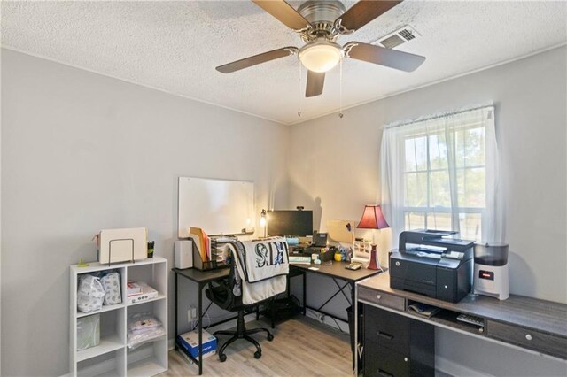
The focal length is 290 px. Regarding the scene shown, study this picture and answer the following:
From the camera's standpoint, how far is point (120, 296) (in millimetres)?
2254

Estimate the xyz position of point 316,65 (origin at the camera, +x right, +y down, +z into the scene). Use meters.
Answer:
(0.17, -0.65, 1.52)

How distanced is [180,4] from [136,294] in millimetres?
2090

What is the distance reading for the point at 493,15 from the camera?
1650 mm

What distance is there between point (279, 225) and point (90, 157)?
1966 mm

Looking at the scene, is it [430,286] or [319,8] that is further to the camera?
[430,286]

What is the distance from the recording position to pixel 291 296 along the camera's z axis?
3.56 metres

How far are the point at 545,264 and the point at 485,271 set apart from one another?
42cm

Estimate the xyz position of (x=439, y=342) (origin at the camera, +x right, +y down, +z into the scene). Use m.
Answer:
(1.31, 1.29, 2.43)

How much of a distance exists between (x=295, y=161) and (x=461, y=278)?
2.39 metres

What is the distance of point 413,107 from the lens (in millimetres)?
2746

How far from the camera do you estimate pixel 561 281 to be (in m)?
1.94

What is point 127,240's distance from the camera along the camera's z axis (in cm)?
227

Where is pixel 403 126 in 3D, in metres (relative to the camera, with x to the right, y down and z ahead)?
(1.15, -0.60, 2.77)

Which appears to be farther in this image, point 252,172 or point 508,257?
point 252,172

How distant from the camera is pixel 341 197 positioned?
332 centimetres

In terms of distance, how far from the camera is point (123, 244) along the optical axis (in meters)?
2.25

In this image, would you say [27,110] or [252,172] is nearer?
[27,110]

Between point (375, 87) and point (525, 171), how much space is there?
1.37 metres

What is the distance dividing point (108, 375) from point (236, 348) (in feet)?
3.46

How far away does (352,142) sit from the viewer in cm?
323

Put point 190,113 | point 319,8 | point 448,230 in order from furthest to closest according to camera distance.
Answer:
point 190,113
point 448,230
point 319,8

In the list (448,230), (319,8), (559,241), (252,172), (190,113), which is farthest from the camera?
(252,172)
